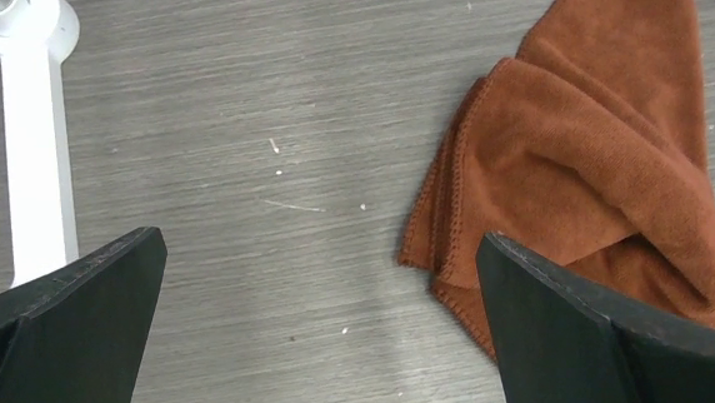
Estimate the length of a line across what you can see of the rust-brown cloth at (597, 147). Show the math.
Physical span ≈ 17.0 cm
Edges: (430, 168), (704, 135)
Span in the image = √((704 − 430)² + (168 − 135)²) = 276 px
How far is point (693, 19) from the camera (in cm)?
34.6
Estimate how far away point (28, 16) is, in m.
0.333
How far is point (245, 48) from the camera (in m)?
0.359
